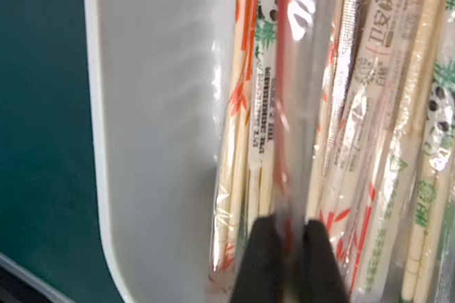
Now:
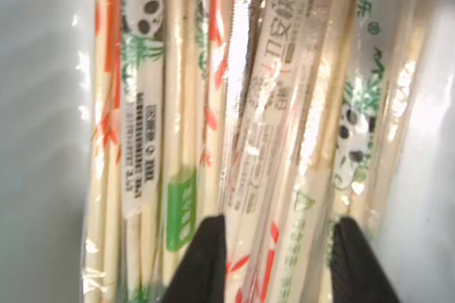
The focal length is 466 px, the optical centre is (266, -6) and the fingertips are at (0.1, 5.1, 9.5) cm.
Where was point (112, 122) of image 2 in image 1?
[244, 91]
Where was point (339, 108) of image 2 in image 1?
[429, 85]
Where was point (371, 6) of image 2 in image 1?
out of view
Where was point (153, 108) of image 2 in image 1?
[276, 80]
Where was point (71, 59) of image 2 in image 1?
[207, 44]
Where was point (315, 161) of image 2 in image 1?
[408, 131]
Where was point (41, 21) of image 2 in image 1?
[189, 13]
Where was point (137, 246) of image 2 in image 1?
[257, 194]
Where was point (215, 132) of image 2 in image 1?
[326, 101]
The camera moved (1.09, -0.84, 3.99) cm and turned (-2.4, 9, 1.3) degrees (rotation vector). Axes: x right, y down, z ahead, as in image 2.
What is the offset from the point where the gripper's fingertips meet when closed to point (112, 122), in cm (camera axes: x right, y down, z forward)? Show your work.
Match in image 1: (244, 91)
Lens distortion: small
Without the rotation = (244, 91) rotated by (2.4, -9, -1.3) degrees = (172, 74)
Disparity in x = 172 - 112 = 60 px
Pixels from centre = 172 - 266 = -94 px
Depth = (focal length * move right - pixels from centre * move ahead) / disparity = (466 * 1.09 - (-94) * 3.99) / 60 = (507.94 - (-375.06)) / 60 = 883 / 60 = 14.7 cm
Right of the camera ~ -4.9 cm
Down from the camera ~ 3.8 cm
Offset = (right, down, depth) - fingertips = (-4.9, 3.8, 14.7) - (0.1, 5.1, 9.5) = (-5.0, -1.3, 5.2) cm
Would the fingertips close on that exact spot? no
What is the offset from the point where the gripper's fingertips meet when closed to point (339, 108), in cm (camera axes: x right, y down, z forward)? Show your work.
Match in image 1: (429, 85)
Lens distortion: small
Without the rotation = (429, 85) rotated by (2.4, -9, -1.3) degrees = (351, 59)
Disparity in y = 59 - 108 = -49 px
Pixels from centre = 59 - (-6) = 65 px
Depth = (focal length * move down - pixels from centre * move ahead) / disparity = (466 * (-0.84) - 65 * 3.99) / (-49) = (-391.44 - 259.35) / (-49) = -650.79 / (-49) = 13.3 cm
Right of the camera ~ 2.1 cm
Down from the camera ~ 3.0 cm
Offset = (right, down, depth) - fingertips = (2.1, 3.0, 13.3) - (0.1, 5.1, 9.5) = (2.0, -2.1, 3.8) cm
Would the fingertips close on that exact spot? no
